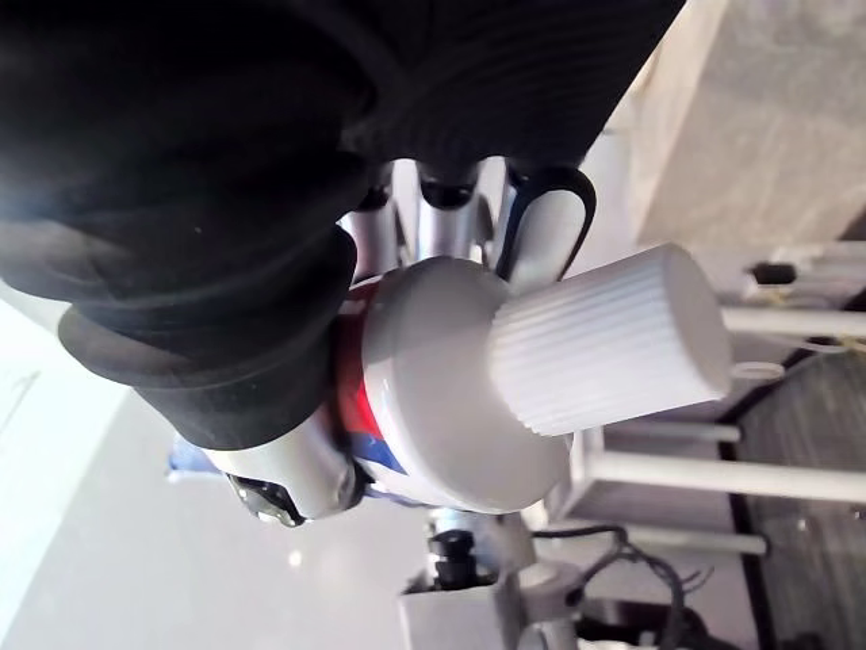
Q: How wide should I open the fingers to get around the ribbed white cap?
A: 28 millimeters
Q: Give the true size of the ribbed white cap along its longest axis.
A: 42 millimeters
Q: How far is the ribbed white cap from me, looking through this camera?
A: 69 millimeters
